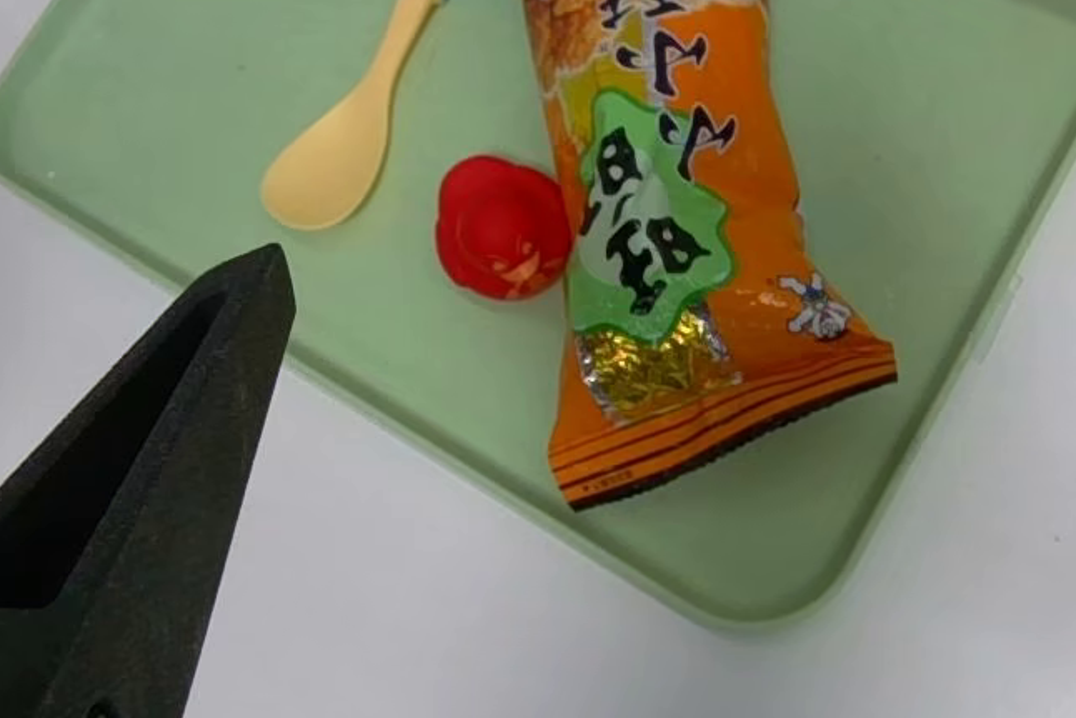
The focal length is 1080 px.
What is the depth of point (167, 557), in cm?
8.6
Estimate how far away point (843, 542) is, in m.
0.325
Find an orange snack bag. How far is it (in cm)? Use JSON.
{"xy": [683, 167], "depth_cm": 31.3}
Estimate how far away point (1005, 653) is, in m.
0.308
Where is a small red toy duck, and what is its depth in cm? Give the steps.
Position in the image: (503, 227)
Endpoints: (495, 299), (512, 160)
Apparent span = √((512 − 495)² + (299 − 160)²) = 140 px
True span ≈ 4.7 cm
Distance from the camera = focal length × true span / apparent span = 1080 × 4.7 / 140 = 36.3 cm
